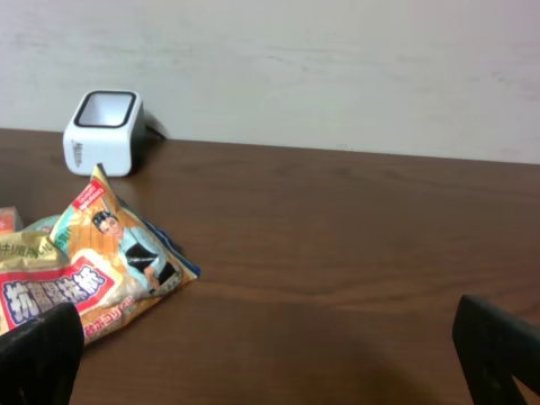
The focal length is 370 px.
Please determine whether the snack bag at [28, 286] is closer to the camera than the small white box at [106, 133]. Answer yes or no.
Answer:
yes
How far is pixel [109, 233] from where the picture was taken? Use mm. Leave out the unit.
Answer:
283
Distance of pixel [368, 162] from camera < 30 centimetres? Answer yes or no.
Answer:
no
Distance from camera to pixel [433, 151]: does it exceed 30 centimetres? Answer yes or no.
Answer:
yes
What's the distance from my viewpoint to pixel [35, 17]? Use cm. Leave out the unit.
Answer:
51.8
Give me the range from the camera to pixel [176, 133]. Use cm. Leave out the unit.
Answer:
59.9
